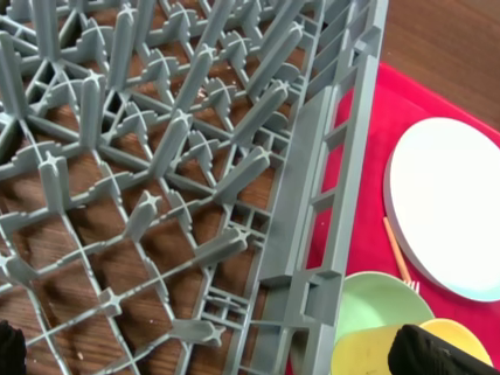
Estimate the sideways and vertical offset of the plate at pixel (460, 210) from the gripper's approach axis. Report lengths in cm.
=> Move 25.5 cm right and 9.5 cm down.
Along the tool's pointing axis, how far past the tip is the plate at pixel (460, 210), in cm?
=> About 27.3 cm.
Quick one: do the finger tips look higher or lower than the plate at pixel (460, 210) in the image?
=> In the image, the finger tips appear lower than the plate at pixel (460, 210).
